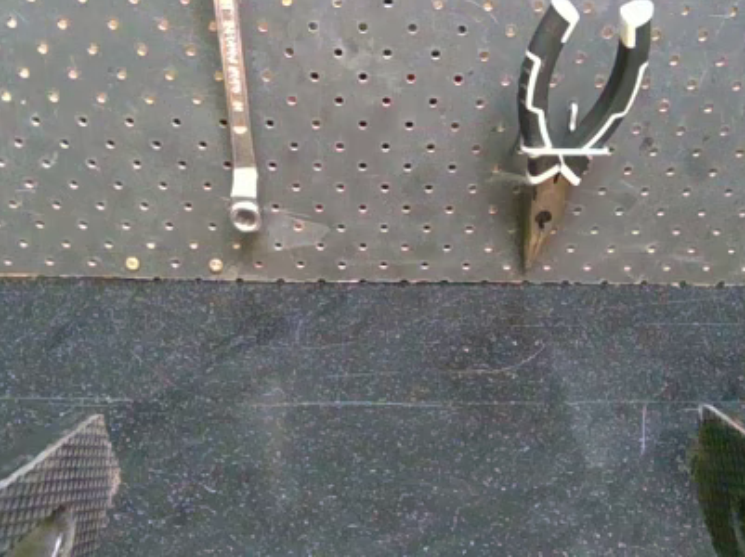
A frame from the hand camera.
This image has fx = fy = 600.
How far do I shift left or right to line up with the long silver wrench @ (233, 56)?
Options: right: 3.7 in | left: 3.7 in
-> left: 3.7 in
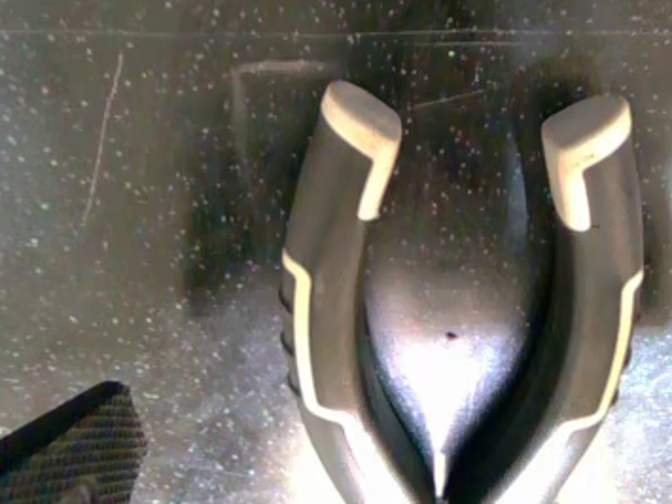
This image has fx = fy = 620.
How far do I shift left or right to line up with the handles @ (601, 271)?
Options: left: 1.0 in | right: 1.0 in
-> right: 1.0 in
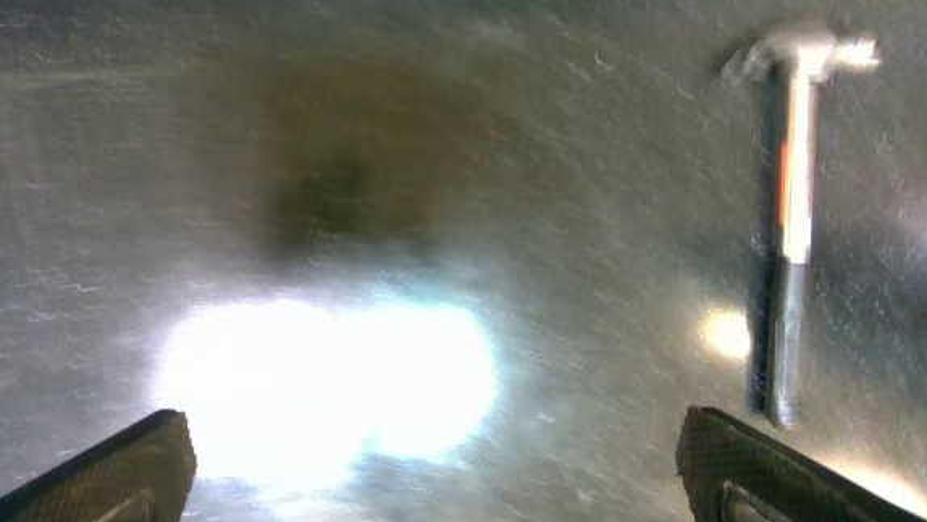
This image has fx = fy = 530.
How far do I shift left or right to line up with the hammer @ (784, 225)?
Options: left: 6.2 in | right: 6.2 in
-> right: 6.2 in
